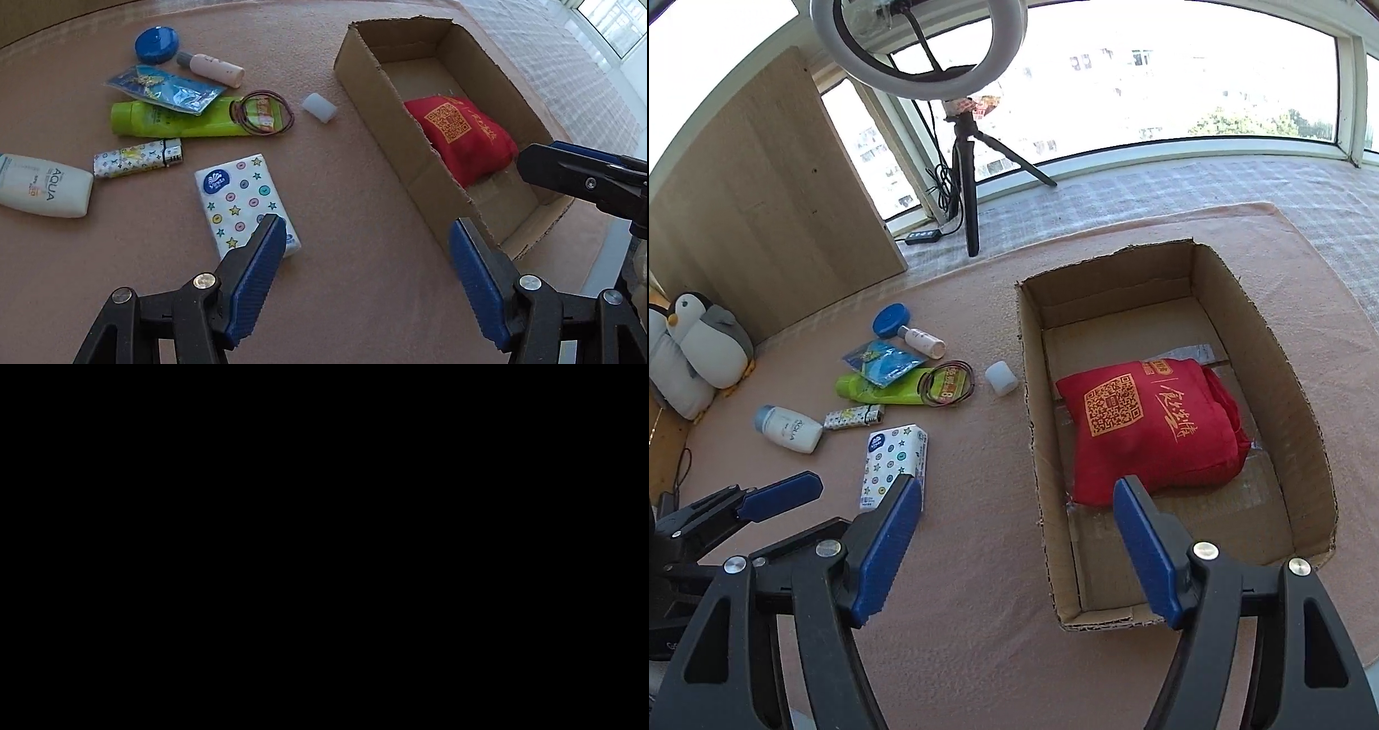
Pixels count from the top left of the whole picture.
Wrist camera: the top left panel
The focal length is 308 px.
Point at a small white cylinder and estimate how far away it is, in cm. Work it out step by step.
Position in the image: (319, 107)
Edge pixels: (306, 97), (333, 118)
Apparent size = √((333 - 306)² + (118 - 97)²) = 34 px
Physical size ≈ 3.3 cm
Distance = focal length · physical size / apparent size = 308 · 3.3 / 34 = 29.9 cm
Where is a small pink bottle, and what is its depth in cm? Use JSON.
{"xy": [214, 69], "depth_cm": 25.8}
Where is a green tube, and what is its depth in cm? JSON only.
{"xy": [182, 119], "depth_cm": 22.2}
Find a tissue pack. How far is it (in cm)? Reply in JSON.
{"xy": [246, 202], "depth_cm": 19.4}
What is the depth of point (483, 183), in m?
0.309
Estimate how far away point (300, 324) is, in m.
0.185
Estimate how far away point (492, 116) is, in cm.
36.4
